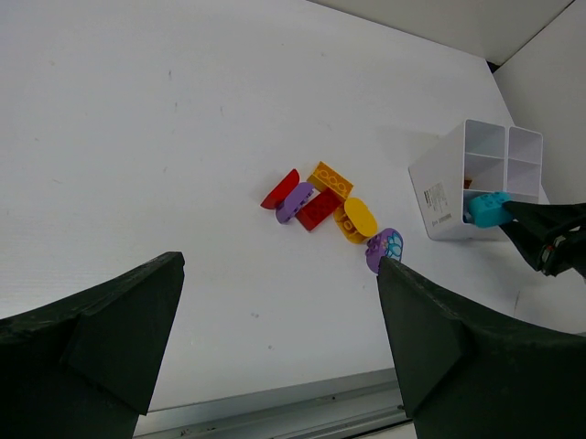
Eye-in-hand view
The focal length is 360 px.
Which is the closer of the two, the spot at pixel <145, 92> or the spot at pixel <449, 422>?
spot at pixel <449, 422>
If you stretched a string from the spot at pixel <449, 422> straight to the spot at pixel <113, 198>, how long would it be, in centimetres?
41.4
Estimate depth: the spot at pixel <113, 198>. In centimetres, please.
41.0
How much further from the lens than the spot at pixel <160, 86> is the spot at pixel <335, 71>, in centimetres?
16.8
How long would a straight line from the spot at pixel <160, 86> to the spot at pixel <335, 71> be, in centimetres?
32.4
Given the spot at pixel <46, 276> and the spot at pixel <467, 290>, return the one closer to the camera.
spot at pixel <46, 276>
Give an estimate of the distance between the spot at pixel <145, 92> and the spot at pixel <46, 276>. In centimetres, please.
26.7
